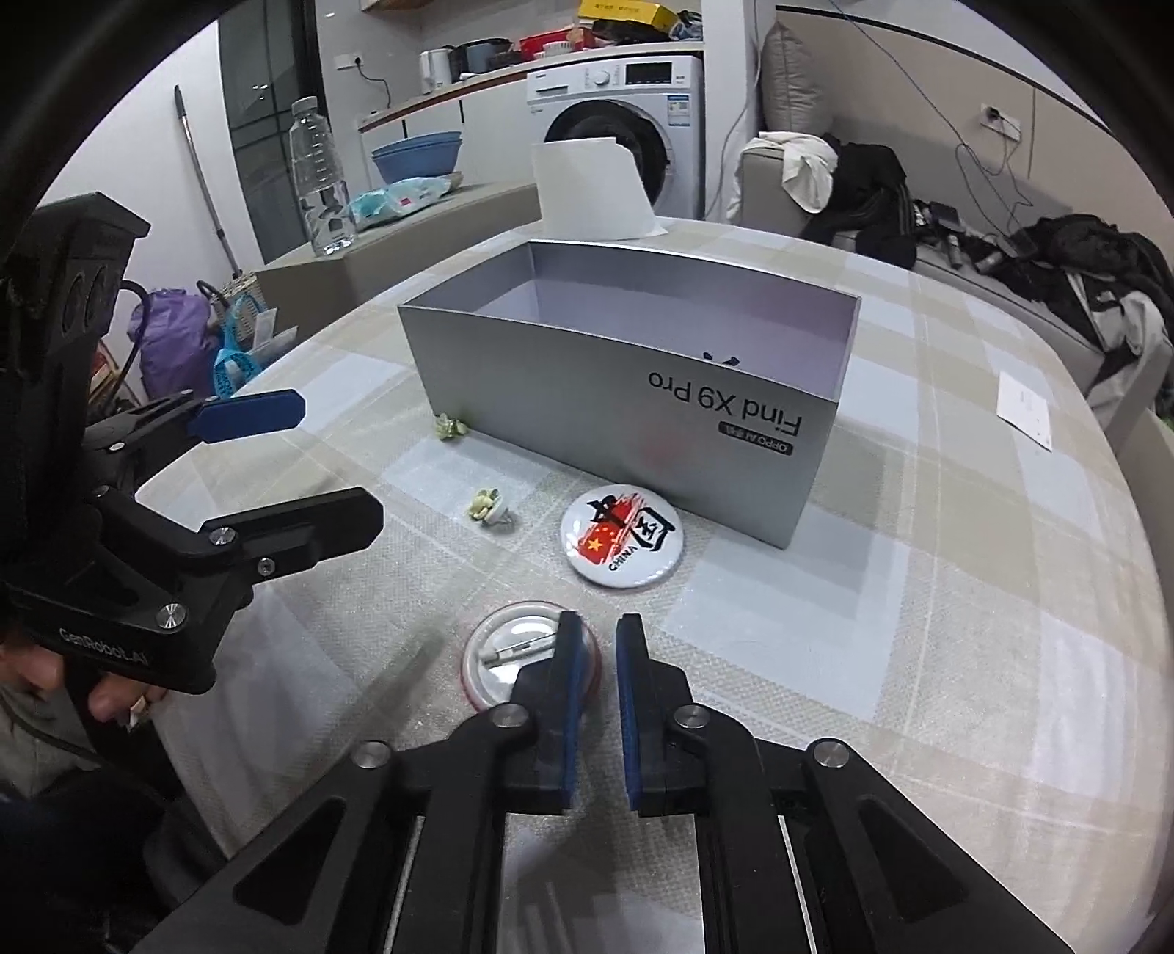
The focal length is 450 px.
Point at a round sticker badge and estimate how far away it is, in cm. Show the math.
Pixel: (621, 534)
Edge pixels: (560, 536), (683, 536)
Size in the image = 683 - 560 = 123 px
Actual size ~ 4.2 cm
Depth = focal length * actual size / size in the image = 450 * 4.2 / 123 = 15.4 cm
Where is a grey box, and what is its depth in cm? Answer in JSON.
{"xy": [569, 352], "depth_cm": 14.3}
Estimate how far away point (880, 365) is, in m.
0.24
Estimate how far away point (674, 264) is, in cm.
19.3
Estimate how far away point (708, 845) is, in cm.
5.3
